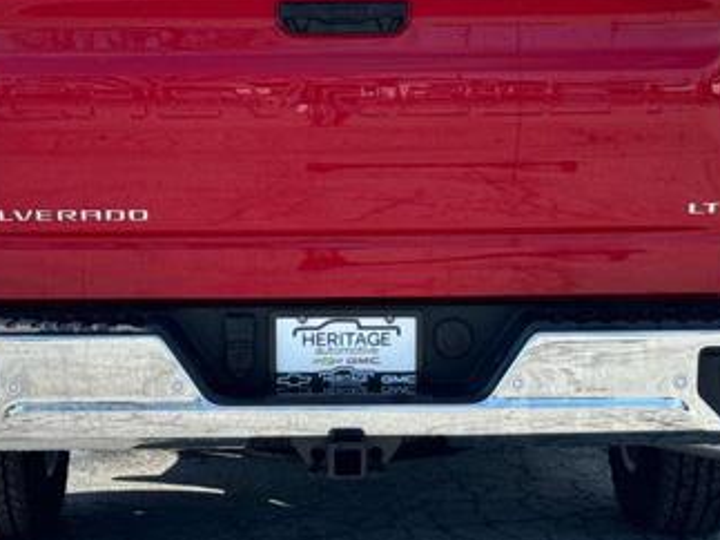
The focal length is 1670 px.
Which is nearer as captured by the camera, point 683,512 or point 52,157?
point 52,157

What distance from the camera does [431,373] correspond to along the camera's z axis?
13.3 ft

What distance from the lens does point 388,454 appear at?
4103mm

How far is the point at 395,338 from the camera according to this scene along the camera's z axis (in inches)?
157

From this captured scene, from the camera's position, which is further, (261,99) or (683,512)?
(683,512)

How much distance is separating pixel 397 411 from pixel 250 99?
800mm

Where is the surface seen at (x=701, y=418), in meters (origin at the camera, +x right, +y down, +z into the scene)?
(0.80, 0.35, 3.99)

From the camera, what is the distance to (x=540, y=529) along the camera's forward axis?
5.07m

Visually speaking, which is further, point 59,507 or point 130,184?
point 59,507

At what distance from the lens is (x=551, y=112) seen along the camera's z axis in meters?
3.86

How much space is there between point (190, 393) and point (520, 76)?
1.06 meters

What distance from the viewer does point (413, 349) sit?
400 cm

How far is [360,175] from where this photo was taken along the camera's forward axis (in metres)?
3.88

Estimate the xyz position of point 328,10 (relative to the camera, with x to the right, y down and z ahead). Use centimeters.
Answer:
(-7, -60, 385)

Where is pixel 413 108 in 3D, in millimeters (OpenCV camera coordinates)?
(123, -373, 3852)

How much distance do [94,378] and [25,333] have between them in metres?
0.19

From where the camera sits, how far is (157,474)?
5.63 metres

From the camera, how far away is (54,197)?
3.87 m

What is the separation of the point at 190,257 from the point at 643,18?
119 centimetres

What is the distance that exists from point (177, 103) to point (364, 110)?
43 cm

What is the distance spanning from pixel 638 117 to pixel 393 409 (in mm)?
884
